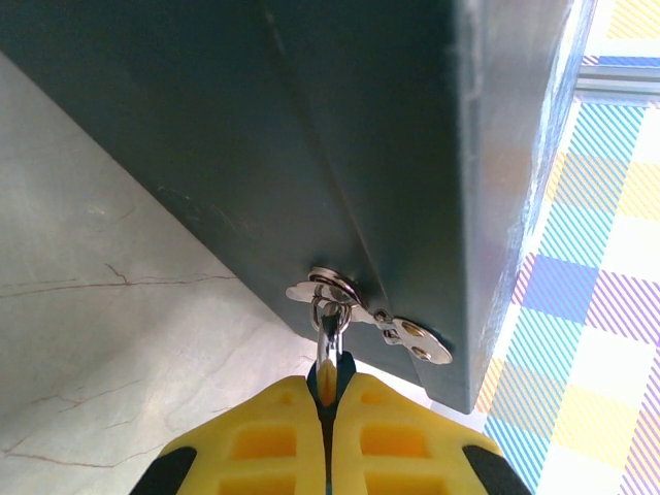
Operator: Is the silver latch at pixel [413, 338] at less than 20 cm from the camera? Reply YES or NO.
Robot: YES
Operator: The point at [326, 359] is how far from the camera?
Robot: That's 8.5 cm.
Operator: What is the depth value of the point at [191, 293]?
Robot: 11.4 cm, roughly.
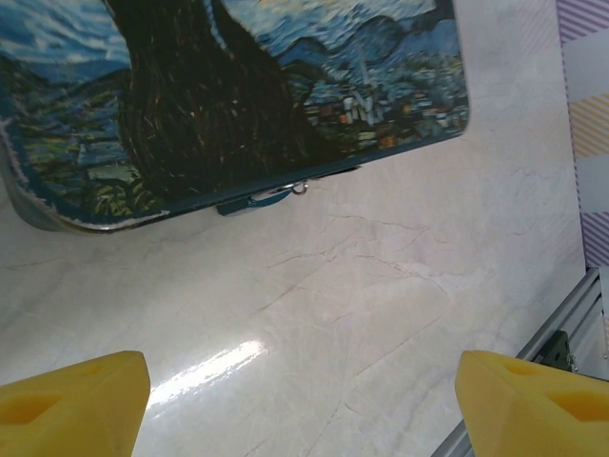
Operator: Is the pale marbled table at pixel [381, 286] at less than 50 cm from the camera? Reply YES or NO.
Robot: YES
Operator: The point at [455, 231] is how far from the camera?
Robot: That's 30.6 cm.
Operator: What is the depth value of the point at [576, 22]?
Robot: 55.0 cm, roughly.
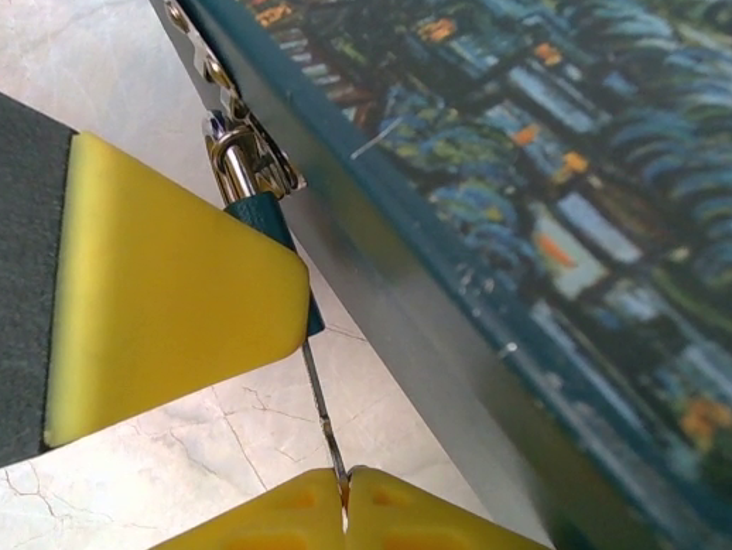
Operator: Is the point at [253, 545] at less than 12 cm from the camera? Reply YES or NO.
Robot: YES
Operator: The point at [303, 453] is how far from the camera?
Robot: That's 15.4 cm.
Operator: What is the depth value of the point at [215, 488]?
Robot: 16.1 cm, roughly.
